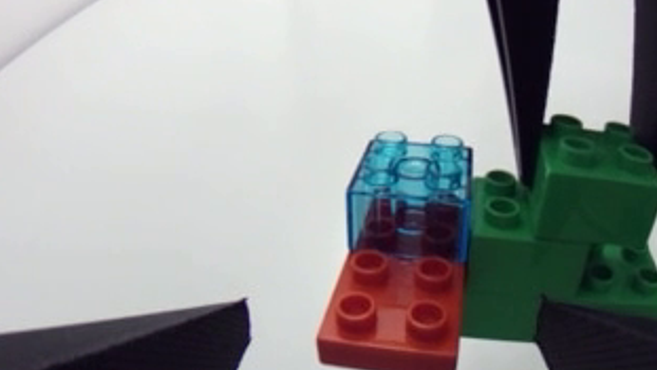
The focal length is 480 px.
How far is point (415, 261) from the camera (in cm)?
11.7
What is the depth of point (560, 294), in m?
0.122
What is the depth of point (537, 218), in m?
0.113
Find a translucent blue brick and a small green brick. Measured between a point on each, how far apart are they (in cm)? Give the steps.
Translucent blue brick: pixel (408, 189), depth ~ 12.0 cm
Small green brick: pixel (596, 180), depth ~ 10.4 cm
Gap across the image ~ 4.3 cm
Depth gap = 12.0 - 10.4 = 1.6 cm
Distance = sqrt(gap across the image**2 + depth gap**2) = sqrt(4.3**2 + 1.6**2) = 4.6 cm
